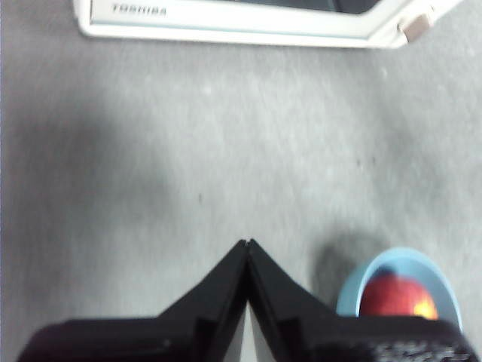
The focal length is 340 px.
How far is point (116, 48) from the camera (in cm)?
30.2
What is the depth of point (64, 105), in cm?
27.1
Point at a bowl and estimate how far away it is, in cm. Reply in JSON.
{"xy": [349, 289], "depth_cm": 28.7}
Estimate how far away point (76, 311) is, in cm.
23.6
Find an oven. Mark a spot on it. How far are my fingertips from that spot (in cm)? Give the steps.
Where the fingertips would meet: pixel (246, 250), depth ≈ 13.3 cm
Oven: pixel (226, 19), depth ≈ 29.6 cm
Forward = object depth - fingertip depth = 29.6 - 13.3 = 16.3 cm
Right of the fingertips ≈ -1.7 cm
Down from the fingertips ≈ -16.6 cm
Straight-line distance = √(forward² + right² + down²) = √(16.3² + (-1.7)² + (-16.6)²) = 23.3 cm
